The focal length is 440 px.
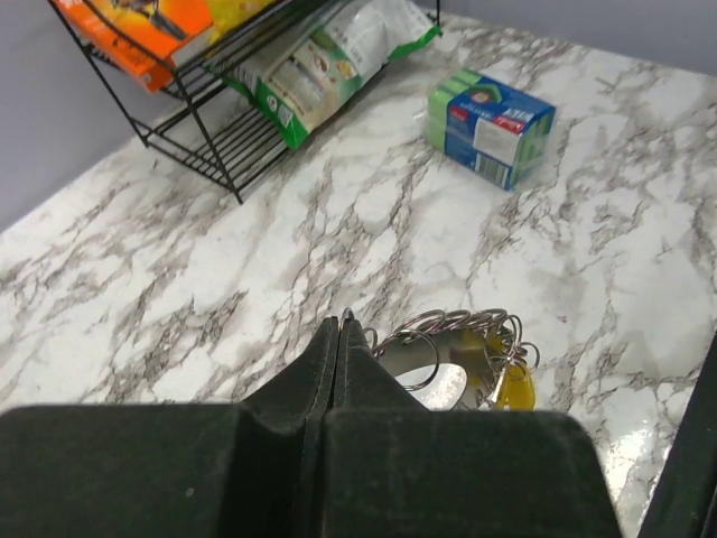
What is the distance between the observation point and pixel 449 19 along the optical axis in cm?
68.2

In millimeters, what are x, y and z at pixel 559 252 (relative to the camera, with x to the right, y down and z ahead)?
(193, -21, 427)

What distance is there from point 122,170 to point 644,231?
2.027 ft

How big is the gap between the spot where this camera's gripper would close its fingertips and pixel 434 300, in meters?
0.275

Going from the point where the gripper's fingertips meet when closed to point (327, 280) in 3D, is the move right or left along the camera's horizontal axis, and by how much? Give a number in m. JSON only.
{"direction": "left", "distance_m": 0.028}

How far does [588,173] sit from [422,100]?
0.230 m

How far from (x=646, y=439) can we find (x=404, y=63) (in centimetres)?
54.8

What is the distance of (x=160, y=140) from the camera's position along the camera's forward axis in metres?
0.597

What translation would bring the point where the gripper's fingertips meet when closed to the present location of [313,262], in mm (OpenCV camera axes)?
(-44, -31, 305)

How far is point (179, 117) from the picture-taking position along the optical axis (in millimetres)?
611

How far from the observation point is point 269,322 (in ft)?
1.385

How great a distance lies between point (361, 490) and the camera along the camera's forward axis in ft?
0.097

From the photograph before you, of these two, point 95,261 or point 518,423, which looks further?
point 95,261

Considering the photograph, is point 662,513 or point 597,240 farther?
point 597,240

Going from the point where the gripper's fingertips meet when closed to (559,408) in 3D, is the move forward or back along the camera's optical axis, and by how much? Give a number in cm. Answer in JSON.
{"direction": "forward", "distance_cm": 19.8}

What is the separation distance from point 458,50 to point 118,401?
618 millimetres

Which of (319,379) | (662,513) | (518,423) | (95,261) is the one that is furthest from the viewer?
(95,261)

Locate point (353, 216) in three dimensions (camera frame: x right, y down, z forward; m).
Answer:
(-0.009, -0.063, 0.482)

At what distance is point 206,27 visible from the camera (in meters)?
0.404

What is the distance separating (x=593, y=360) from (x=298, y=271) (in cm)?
28.2

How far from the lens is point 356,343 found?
118mm

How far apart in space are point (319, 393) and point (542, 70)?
0.636m

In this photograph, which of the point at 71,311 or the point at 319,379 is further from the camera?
the point at 71,311

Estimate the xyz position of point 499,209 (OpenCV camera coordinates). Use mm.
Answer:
(146, -69, 466)

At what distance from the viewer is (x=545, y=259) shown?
425 millimetres

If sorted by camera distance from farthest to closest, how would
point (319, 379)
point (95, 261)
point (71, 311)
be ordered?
point (95, 261) → point (71, 311) → point (319, 379)

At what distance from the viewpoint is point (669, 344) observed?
0.365 metres
